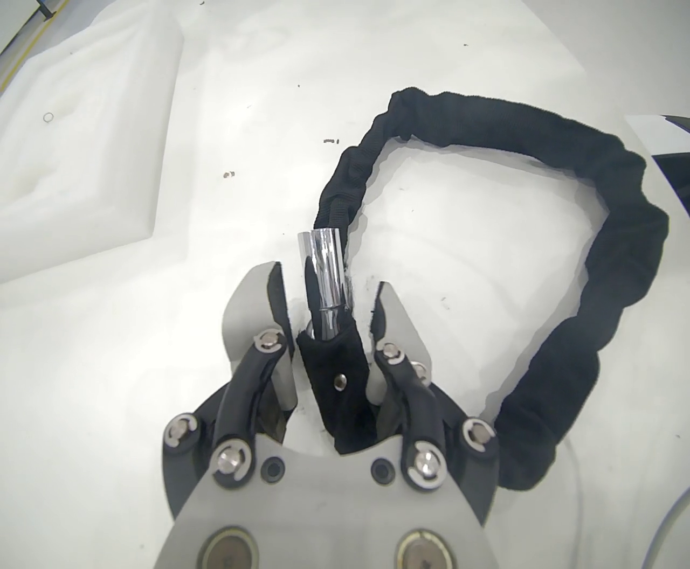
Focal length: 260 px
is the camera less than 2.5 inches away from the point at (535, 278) No
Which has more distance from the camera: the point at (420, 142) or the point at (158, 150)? The point at (158, 150)
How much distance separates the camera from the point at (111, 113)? 7.1 inches
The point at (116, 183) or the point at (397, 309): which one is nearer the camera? The point at (397, 309)
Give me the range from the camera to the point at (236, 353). 3.5 inches
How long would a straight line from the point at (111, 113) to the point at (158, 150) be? 1.6 inches
